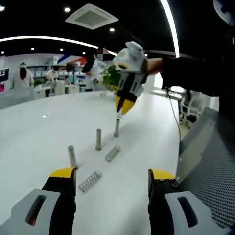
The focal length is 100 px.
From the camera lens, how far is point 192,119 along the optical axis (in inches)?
107.85

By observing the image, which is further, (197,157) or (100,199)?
(197,157)

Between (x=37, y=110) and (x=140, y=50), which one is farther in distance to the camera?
(x=37, y=110)

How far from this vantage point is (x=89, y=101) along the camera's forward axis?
2.745 feet

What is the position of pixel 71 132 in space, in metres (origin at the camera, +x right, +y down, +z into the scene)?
(-0.156, 0.052, 0.326)

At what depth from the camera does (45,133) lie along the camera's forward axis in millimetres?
298

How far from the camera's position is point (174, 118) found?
0.60 metres

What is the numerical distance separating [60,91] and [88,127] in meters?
2.65

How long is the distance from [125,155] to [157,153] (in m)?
0.09

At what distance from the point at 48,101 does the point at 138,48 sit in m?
0.88

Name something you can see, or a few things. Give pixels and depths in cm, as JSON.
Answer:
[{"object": "pins", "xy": [98, 139], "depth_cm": 25.0}]

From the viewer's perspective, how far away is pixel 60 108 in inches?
23.11

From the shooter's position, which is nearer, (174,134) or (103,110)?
(174,134)

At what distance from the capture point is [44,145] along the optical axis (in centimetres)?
23.8

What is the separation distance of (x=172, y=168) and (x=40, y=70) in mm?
4949

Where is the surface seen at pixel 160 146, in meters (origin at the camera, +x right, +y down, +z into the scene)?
(0.137, 0.091, 0.297)

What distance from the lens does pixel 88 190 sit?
0.14 meters

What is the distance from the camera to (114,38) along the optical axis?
3334 millimetres
